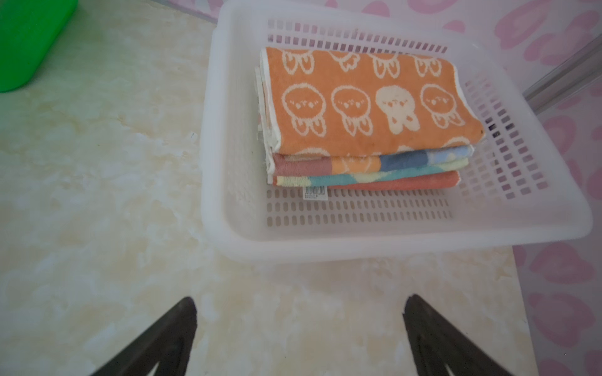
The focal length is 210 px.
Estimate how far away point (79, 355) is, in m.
0.174
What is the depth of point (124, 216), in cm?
22.1
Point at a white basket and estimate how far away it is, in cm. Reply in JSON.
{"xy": [517, 200], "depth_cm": 24.0}
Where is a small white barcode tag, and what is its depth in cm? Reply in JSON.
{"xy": [312, 192], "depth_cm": 24.9}
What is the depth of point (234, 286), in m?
0.214
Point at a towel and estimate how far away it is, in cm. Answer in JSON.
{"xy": [350, 103], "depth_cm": 25.1}
